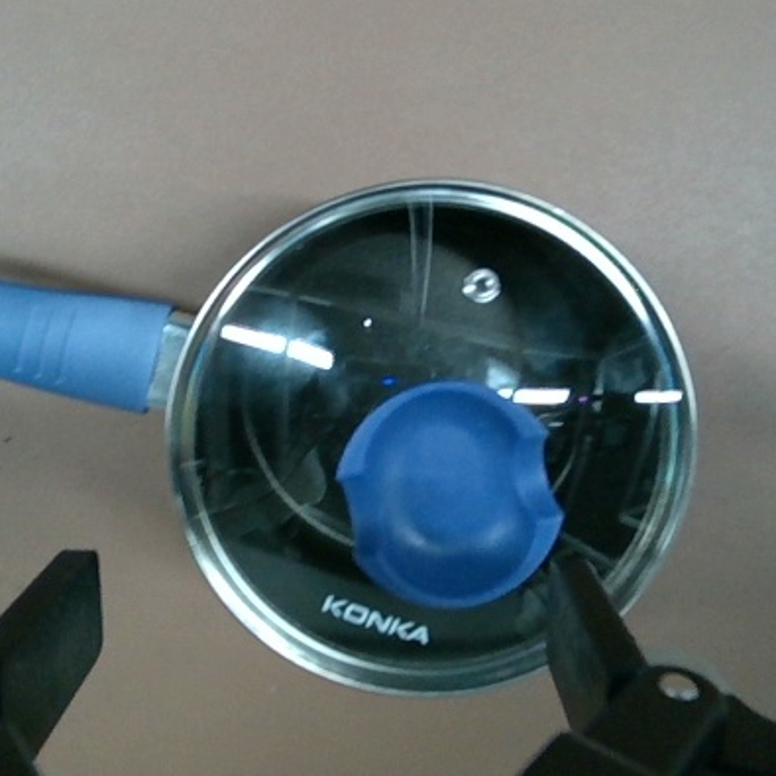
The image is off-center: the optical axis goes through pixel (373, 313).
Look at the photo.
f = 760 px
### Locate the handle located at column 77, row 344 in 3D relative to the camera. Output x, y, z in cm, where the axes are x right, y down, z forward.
[-9.5, 1.0, 24.3]

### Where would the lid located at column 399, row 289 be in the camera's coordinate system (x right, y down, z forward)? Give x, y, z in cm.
[0.9, -0.8, 26.9]

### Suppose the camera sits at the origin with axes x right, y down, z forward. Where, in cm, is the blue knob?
[2.2, 5.6, 20.6]

